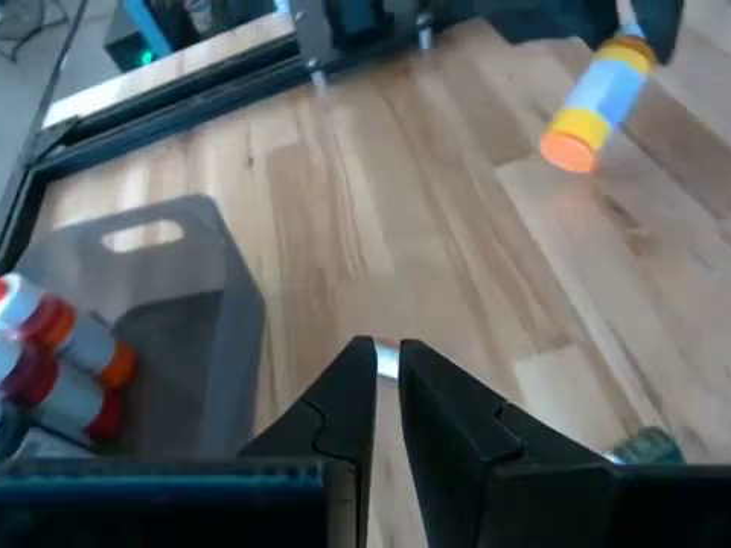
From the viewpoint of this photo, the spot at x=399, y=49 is 46.7cm away.
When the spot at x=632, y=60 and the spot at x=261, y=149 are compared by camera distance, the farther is the spot at x=261, y=149.
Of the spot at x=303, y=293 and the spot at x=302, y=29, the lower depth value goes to the spot at x=303, y=293.
